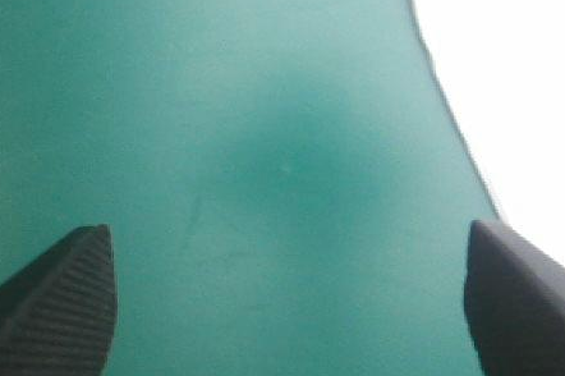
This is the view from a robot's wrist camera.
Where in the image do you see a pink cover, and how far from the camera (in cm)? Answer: I can't tell, because I don't see any pink cover.
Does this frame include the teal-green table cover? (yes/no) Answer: yes
